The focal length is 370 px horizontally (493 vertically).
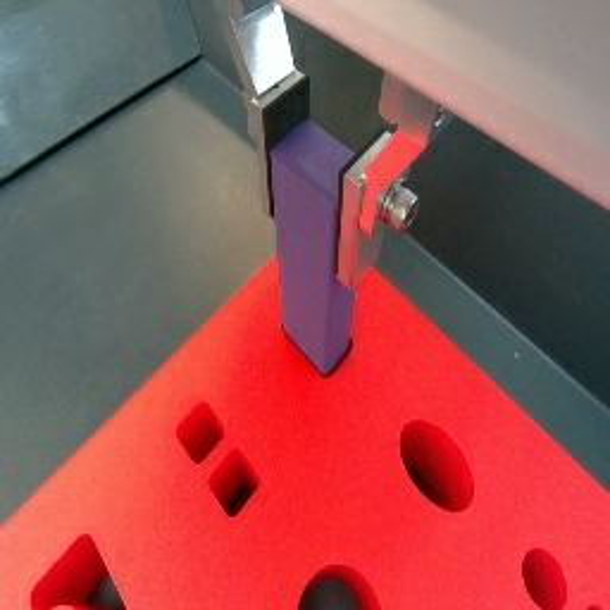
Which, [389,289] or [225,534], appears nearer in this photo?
[225,534]

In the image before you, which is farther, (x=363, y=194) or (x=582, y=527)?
(x=582, y=527)

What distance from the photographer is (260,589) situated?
5.93 inches

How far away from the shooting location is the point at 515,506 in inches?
6.55

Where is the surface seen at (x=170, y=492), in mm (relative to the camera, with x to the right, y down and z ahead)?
(-57, 63, 166)

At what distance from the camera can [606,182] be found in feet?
0.198

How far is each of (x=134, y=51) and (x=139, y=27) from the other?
0.062 feet

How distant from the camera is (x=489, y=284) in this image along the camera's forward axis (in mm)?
267

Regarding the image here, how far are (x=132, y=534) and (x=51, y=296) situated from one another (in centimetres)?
17.2

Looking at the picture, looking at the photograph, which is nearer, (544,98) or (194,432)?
(544,98)

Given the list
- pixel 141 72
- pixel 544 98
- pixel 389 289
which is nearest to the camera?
pixel 544 98

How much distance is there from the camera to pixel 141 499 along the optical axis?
164 mm

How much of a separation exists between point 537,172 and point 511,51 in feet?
0.636

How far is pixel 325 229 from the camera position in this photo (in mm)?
129

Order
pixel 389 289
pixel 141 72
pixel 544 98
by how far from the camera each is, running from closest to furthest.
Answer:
pixel 544 98 < pixel 389 289 < pixel 141 72

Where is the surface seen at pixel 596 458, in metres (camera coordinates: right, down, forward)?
(0.183, 0.071, 0.226)

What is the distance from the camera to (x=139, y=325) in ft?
0.849

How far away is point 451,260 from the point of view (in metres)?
0.280

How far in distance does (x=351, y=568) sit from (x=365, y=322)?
9.2cm

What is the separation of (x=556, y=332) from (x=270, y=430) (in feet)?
0.656

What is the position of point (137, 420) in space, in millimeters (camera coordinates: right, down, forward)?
(-78, 42, 179)

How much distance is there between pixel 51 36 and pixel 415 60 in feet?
1.239

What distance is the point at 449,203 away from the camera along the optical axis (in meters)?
0.265
